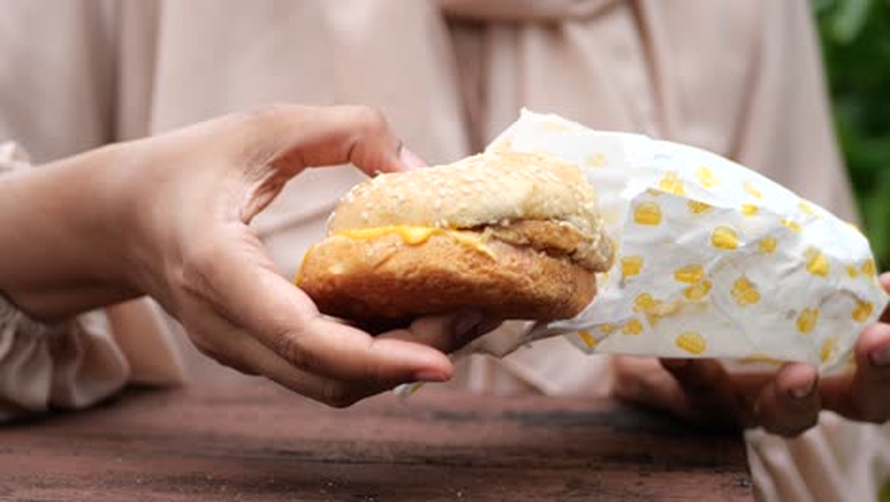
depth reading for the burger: 26 inches
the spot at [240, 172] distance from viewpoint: 29 inches
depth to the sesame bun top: 27 inches
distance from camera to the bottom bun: 26 inches
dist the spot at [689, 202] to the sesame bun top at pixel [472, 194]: 4 inches
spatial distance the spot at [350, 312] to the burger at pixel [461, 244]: 2 inches
